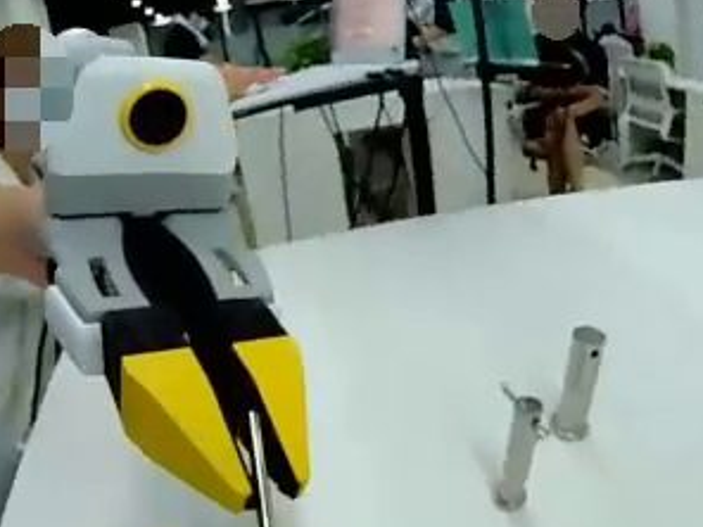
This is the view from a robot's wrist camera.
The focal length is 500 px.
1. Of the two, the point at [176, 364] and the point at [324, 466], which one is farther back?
Looks like the point at [324, 466].
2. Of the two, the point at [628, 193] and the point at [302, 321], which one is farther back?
Looks like the point at [628, 193].
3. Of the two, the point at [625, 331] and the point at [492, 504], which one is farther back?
Looks like the point at [625, 331].
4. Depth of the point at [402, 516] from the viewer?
It's 22.6 cm away.
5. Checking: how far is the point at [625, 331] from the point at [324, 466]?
25.8 cm or so.
